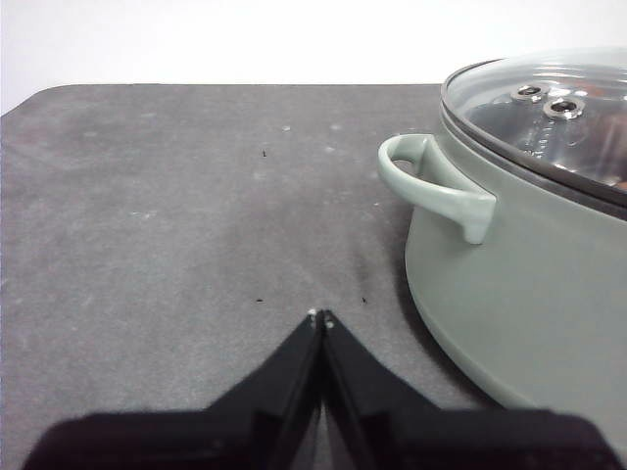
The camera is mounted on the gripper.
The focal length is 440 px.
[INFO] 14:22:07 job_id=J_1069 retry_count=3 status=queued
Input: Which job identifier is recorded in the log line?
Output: The recorded job identifier is J_1069.
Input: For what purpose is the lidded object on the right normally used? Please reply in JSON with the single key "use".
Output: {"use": "cooking food"}
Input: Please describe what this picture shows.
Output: The picture shows a pale green pot with a transparent lid on the right of a grey surface, with dark gripper fingers visible at the bottom edge.
Input: How much distance lies between the spot at pixel 10,426 and the pot at 519,254, point to point?
Output: 0.262 m
Input: How far does the camera sit from the pot at 519,254?
Output: 0.187 m
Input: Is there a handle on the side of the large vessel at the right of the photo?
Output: Yes, there is a handle on its side.
